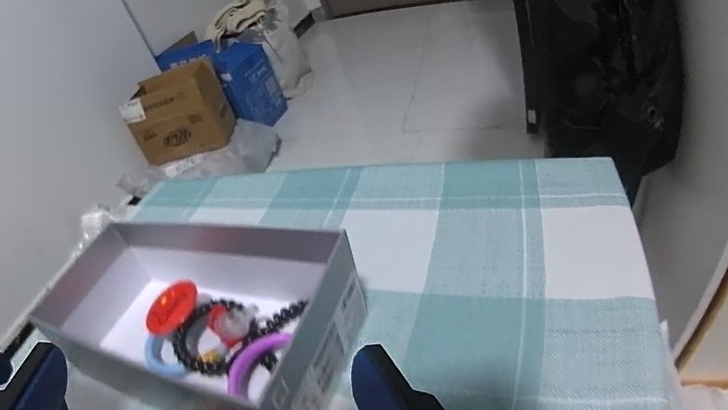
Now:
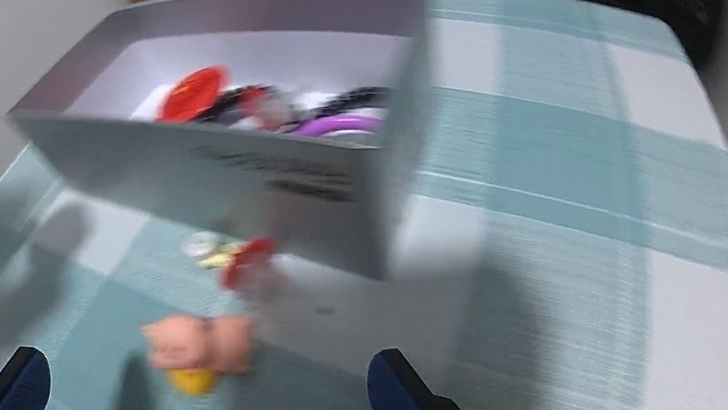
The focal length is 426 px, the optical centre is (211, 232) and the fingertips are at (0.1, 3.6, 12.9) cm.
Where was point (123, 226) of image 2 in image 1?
out of view
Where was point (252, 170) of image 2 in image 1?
[194, 400]
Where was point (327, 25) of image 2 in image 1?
[268, 254]
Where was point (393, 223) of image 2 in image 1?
out of view
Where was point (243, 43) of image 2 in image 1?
[210, 261]
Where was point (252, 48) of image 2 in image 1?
[217, 266]
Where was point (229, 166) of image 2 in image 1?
[180, 394]
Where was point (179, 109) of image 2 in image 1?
[160, 319]
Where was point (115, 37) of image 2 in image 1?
[111, 246]
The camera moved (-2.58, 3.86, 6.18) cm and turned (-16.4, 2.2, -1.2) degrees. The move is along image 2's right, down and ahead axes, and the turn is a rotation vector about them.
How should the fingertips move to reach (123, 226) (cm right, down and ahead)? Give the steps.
Same point in image 1: out of view, so can't triangulate
Depth ≈ 20.1 cm
Right of the camera = (x − centre x) × depth ÷ focal length = (123 − 211) × 20.1 ÷ 426 = -4.2 cm
Down from the camera = (y − centre y) × depth ÷ focal length = (226 − 232) × 20.1 ÷ 426 = -0.3 cm
Offset = (right, down, depth) − fingertips = (-4.2, -0.3, 20.1) − (0.1, 3.6, 12.9) = (-4.3, -3.9, 7.2) cm
Between the fingers? no
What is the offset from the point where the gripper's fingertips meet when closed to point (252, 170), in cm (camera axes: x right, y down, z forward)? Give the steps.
Same point in image 1: (194, 400)
Lens distortion: too large to triangulate
Depth ≈ 12.3 cm
Right of the camera = (x − centre x) × depth ÷ focal length = (252 − 211) × 12.3 ÷ 426 = 1.2 cm
Down from the camera = (y − centre y) × depth ÷ focal length = (170 − 232) × 12.3 ÷ 426 = -1.8 cm
Offset = (right, down, depth) − fingertips = (1.2, -1.8, 12.3) − (0.1, 3.6, 12.9) = (1.1, -5.4, -0.6) cm
Between the fingers? no
